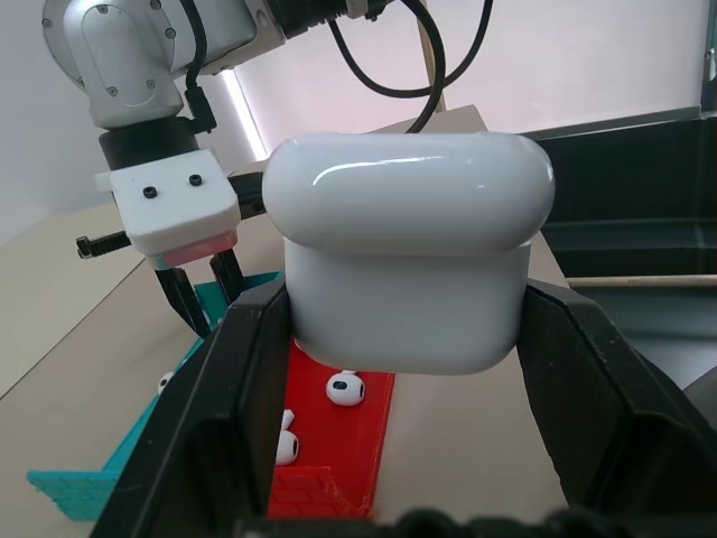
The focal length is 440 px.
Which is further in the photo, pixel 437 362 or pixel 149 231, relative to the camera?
pixel 149 231

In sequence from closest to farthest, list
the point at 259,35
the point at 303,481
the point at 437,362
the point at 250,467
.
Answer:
the point at 250,467 → the point at 437,362 → the point at 303,481 → the point at 259,35

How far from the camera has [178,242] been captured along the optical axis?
19.6cm

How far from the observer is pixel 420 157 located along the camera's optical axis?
0.074 meters

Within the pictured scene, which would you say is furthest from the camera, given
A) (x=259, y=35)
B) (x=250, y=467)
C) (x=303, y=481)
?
(x=259, y=35)

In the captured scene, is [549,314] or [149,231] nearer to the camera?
[549,314]

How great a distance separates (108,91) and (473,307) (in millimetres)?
219

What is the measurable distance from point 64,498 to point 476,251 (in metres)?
0.225

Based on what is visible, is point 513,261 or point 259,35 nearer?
point 513,261

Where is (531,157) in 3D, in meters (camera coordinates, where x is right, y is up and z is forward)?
(0.029, 0.019, 0.073)

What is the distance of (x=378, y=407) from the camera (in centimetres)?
21.7

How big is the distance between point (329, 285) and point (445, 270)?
0.023 m

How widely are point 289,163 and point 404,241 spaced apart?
0.024 metres

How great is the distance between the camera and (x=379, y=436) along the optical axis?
0.202 m

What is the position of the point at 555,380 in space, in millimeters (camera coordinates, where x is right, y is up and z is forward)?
(34, -19, 76)

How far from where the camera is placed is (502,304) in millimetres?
85

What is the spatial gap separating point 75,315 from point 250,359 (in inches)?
18.12

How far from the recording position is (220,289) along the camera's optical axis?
29.0 centimetres

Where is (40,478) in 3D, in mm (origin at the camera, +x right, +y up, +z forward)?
(-142, -93, 195)

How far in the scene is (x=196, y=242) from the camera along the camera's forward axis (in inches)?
8.03

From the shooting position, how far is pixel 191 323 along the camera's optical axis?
0.283 m

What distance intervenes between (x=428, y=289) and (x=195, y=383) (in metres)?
0.045

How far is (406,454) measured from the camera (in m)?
0.190
